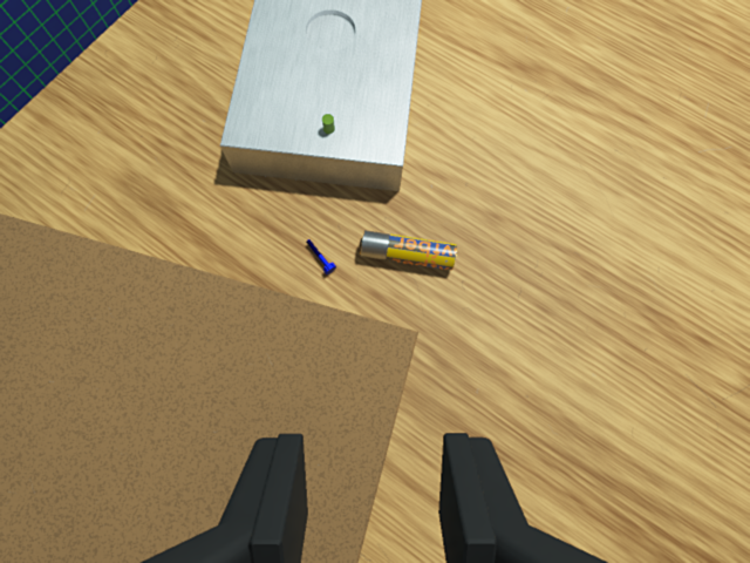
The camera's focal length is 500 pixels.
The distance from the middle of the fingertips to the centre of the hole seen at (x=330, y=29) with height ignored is 9.1 inches.
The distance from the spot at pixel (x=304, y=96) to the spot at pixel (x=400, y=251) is 3.9 inches.
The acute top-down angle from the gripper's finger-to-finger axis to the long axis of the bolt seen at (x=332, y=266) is 53°.
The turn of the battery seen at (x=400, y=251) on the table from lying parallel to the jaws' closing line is 9°.
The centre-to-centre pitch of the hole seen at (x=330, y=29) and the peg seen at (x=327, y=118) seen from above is 2.6 inches.
